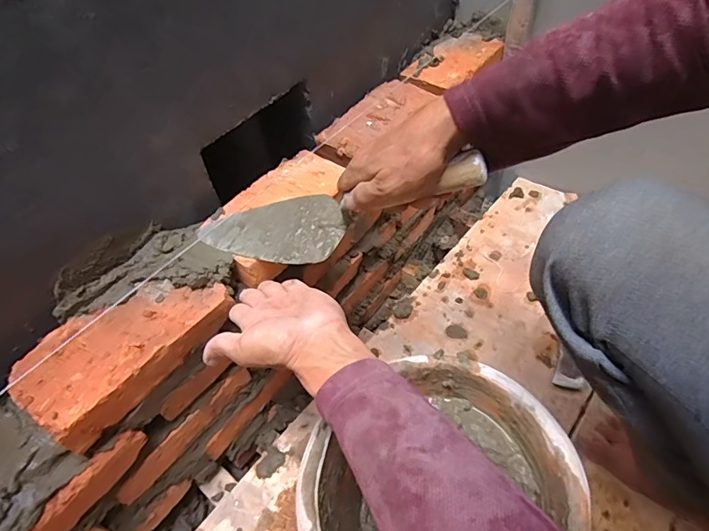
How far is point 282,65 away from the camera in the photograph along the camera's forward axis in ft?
1.740

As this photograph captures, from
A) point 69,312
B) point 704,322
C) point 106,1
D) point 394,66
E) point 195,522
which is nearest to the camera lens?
point 704,322

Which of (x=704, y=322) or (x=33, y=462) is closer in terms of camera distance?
(x=704, y=322)

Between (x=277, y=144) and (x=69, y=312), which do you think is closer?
(x=69, y=312)

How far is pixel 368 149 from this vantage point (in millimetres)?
392

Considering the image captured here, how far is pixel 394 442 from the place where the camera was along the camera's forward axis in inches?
11.29

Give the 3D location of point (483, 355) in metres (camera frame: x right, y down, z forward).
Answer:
(0.193, 0.136, 0.669)

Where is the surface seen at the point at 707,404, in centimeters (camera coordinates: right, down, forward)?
(23.4, 9.2, 29.6)

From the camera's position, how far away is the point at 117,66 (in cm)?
38.2

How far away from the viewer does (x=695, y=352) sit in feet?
0.939

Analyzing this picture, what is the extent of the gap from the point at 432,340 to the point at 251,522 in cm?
35.0

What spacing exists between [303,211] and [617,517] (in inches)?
19.91

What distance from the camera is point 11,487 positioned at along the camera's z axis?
37.5 cm

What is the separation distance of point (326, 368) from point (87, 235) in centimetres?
26.7

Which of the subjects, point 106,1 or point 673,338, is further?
point 106,1

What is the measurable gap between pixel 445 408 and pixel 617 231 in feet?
0.920

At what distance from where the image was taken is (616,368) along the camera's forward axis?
33.0cm

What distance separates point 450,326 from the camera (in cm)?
70.7

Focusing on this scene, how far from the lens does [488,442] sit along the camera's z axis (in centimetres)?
46.4

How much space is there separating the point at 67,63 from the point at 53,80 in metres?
0.019

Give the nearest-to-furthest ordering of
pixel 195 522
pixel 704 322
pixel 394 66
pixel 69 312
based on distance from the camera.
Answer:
pixel 704 322, pixel 69 312, pixel 195 522, pixel 394 66

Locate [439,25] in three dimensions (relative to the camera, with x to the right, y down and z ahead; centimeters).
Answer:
(14.6, -41.2, 76.5)

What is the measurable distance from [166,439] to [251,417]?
0.134 meters
